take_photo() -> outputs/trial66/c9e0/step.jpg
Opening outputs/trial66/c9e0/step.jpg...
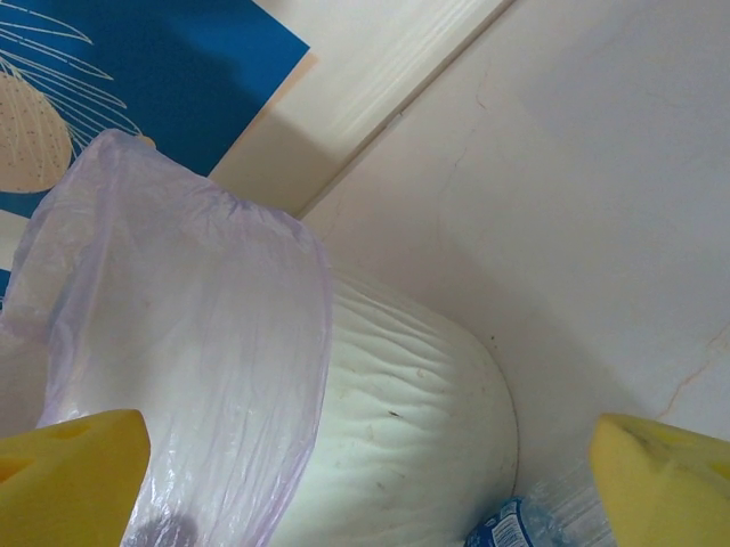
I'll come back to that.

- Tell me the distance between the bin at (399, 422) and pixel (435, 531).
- 8.2 cm
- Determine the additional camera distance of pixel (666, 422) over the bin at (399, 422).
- 3.9 cm
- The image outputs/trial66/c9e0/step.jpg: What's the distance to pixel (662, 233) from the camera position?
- 30.1 cm
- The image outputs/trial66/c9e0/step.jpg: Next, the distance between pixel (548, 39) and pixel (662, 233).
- 23.5 cm
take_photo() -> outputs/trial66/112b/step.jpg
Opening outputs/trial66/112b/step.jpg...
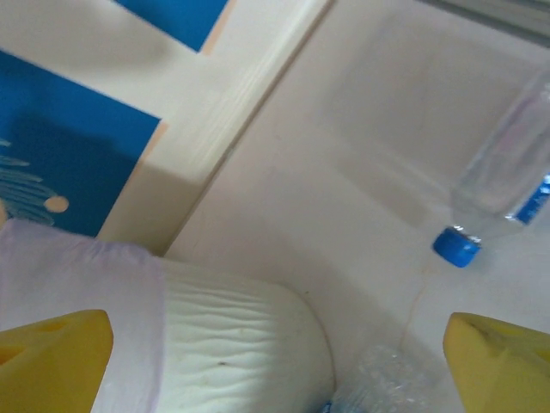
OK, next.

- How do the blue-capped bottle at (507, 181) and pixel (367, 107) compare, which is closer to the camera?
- The blue-capped bottle at (507, 181)
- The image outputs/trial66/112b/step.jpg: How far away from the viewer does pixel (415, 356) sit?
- 30.1 cm
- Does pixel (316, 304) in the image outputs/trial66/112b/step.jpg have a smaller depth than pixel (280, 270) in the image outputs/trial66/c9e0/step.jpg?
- No
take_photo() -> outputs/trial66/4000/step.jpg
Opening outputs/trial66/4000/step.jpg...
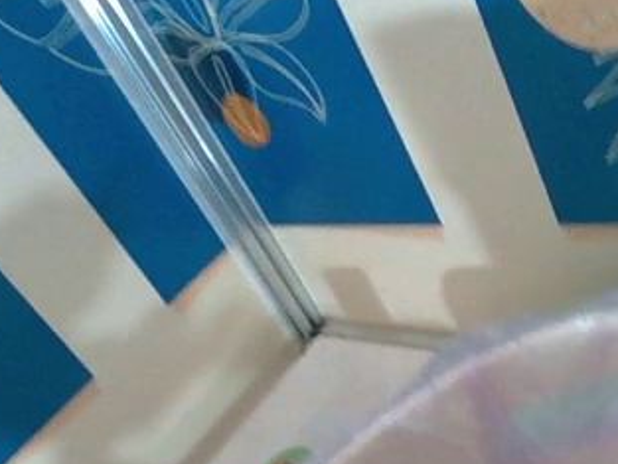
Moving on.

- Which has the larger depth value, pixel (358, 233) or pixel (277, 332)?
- Pixel (277, 332)
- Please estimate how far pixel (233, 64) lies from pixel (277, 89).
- 5.0 cm
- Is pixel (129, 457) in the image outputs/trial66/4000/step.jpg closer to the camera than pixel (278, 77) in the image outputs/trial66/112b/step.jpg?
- No
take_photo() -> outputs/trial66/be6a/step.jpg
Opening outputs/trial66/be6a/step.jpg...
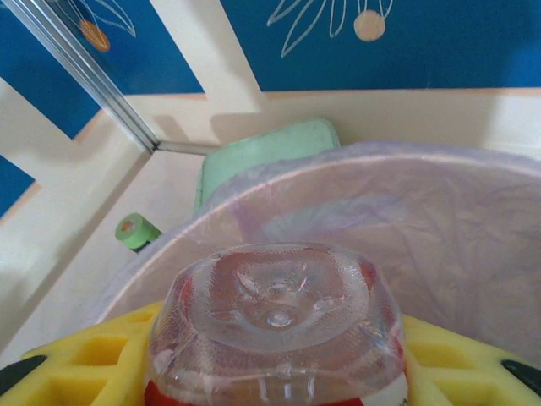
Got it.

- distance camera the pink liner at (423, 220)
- 17.5 cm
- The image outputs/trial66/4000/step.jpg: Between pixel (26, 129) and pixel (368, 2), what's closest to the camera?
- Pixel (368, 2)
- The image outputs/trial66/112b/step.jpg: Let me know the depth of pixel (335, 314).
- 37.3 cm
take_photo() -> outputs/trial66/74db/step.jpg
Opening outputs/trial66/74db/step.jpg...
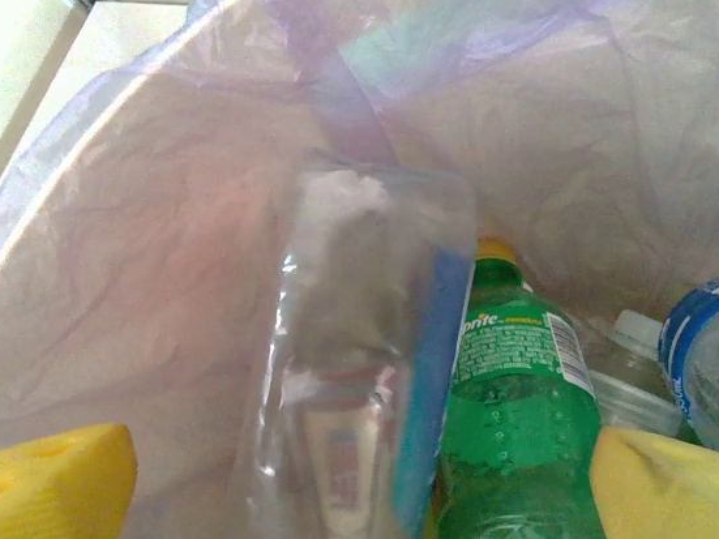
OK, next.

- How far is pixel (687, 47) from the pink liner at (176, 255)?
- 14.6 cm
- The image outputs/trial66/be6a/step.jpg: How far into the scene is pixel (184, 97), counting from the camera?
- 64.5 cm
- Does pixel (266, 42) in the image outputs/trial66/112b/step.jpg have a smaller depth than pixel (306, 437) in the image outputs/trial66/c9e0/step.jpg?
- No
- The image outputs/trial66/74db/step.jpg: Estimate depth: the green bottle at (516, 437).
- 15.7 cm
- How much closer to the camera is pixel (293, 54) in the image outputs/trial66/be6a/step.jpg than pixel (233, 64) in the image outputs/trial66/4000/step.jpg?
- 31.0 cm
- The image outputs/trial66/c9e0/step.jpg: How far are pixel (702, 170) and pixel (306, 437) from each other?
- 30.7 cm
